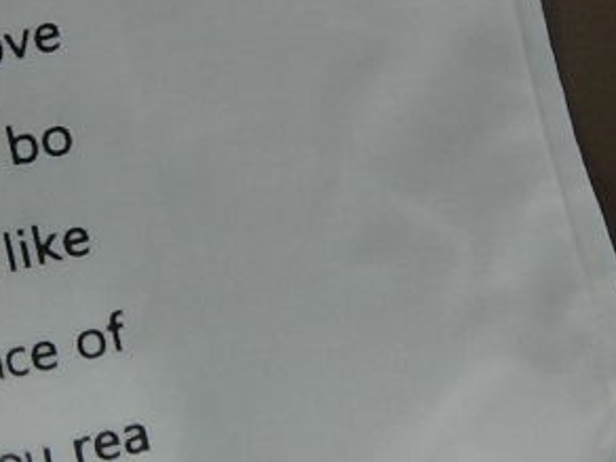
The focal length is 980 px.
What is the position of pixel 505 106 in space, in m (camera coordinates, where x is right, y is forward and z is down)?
(0.042, 0.205, -0.026)

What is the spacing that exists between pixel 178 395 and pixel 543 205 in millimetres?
89

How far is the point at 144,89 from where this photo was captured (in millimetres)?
211

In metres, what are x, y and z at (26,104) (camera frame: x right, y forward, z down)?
(-0.062, 0.213, -0.028)

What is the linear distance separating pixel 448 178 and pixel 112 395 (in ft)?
0.285

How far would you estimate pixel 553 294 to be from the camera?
0.678ft

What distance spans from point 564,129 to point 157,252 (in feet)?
0.299

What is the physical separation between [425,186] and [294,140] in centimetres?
3.0

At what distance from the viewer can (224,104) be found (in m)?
0.210

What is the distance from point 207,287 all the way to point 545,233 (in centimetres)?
7.3

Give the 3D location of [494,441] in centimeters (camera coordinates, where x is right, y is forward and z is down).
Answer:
(3.9, 20.9, 4.4)

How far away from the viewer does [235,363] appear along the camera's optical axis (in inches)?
8.46

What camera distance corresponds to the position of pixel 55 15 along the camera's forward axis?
0.211 meters

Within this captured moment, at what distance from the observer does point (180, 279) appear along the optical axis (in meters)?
0.214

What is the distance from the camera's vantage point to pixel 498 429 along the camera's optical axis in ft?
0.686

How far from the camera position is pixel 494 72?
204 millimetres

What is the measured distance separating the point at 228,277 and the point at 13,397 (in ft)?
0.179

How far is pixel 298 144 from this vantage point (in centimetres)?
20.9
